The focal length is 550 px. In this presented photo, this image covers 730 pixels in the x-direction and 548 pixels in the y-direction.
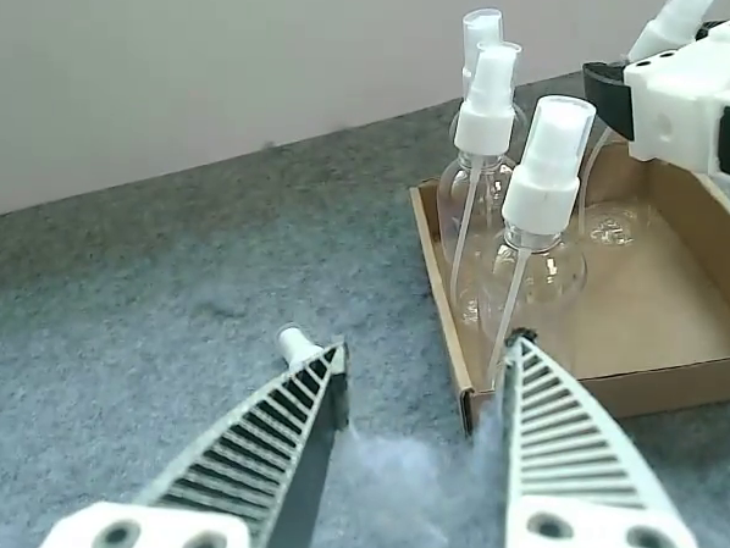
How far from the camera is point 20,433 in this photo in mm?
307

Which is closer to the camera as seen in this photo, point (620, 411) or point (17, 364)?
point (620, 411)

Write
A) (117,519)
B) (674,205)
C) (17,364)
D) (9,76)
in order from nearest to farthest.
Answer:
(117,519) < (674,205) < (17,364) < (9,76)

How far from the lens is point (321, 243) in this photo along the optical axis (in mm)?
376

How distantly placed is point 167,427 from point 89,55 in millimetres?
290

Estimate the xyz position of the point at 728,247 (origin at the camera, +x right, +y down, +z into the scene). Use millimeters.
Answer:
(180, -13, 275)

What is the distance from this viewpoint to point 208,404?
11.71 inches

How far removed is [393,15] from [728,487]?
0.370 m

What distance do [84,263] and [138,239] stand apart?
0.135 feet

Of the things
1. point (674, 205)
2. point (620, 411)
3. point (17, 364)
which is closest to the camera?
point (620, 411)

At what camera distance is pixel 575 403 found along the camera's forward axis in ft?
0.335

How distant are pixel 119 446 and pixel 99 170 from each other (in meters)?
0.273

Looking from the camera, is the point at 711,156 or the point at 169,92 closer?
the point at 711,156

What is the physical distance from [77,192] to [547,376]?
47.8 cm

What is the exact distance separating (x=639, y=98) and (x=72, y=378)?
330 mm

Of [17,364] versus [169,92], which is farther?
[169,92]

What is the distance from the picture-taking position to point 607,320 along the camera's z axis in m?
0.287

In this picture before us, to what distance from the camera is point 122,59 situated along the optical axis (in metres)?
0.417

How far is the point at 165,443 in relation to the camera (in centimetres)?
28.5

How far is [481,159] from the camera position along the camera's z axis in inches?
9.03

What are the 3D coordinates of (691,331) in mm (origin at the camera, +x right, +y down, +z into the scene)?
(161, 28, 274)

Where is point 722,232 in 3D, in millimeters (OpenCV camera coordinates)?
(179, -21, 279)

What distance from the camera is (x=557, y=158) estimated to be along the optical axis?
17.3 centimetres
